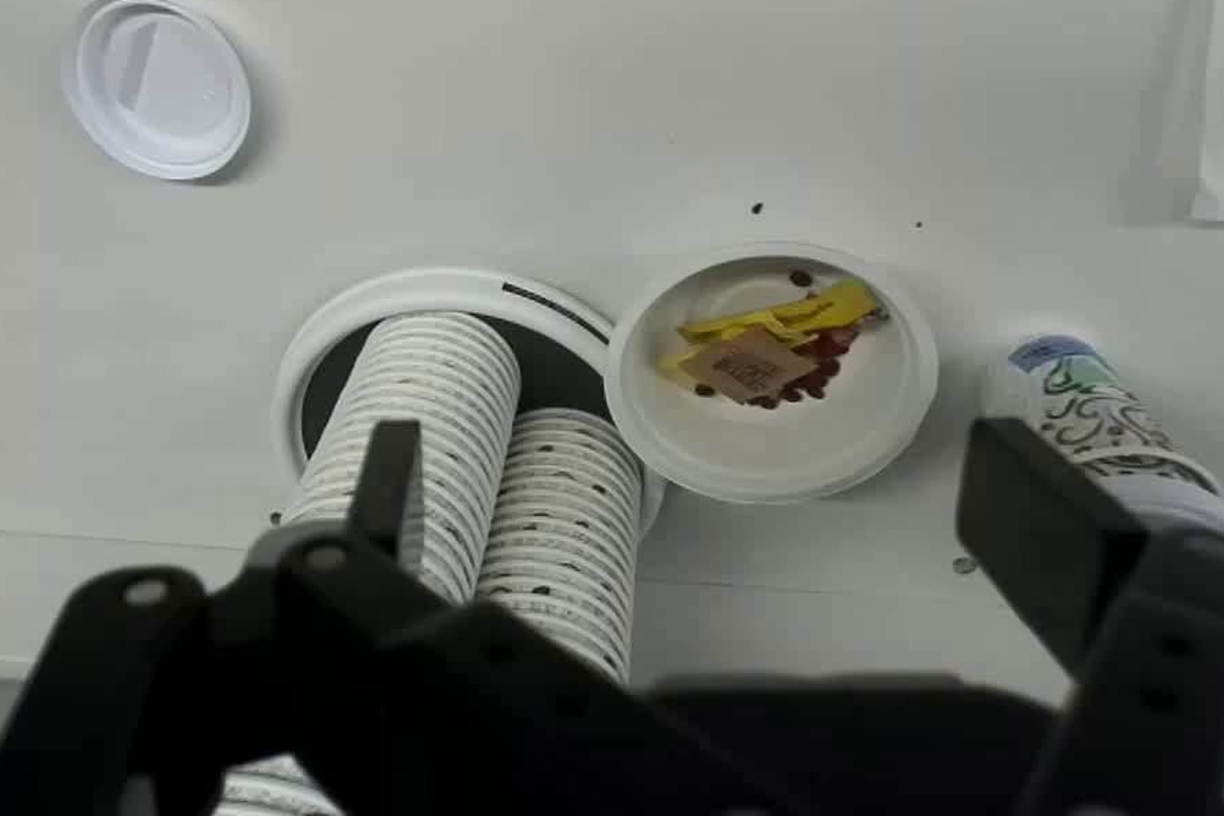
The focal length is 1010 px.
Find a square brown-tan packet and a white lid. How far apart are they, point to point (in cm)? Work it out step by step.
Square brown-tan packet: at (749, 363), depth: about 51.4 cm
White lid: at (165, 87), depth: about 50.8 cm
Gap in the image plane: about 32.6 cm
Depth gap = 51.4 - 50.8 = 0.6 cm
Straight-line distance = sqrt(gap in the image plane^2 + depth gap^2) = sqrt(32.6^2 + 0.6^2) = 32.6 cm
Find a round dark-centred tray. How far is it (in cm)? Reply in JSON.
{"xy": [328, 318], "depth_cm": 54.0}
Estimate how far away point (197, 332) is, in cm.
59.4
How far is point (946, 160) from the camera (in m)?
0.465
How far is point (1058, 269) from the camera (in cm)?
48.4
